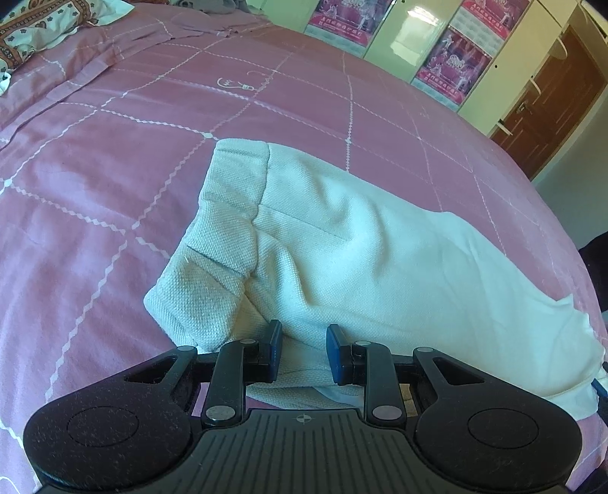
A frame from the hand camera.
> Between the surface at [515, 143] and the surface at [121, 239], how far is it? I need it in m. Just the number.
3.15
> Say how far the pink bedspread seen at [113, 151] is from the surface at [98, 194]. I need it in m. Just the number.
0.06
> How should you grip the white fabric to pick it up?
Pinch a raised fold gently, then lift slowly.
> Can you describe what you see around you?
A piece of white fabric, bunched and folded, lies in front of my black gripper on a pinkish-purple bedspread with pale stitched lines. Behind the bed are light-coloured cabinets with pink posters on them, and a brown wooden door is at the upper right. Part of a patterned cloth shows in the upper left corner.
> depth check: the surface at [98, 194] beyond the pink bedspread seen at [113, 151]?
No.
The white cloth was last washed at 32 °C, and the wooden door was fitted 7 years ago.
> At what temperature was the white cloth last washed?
32 °C
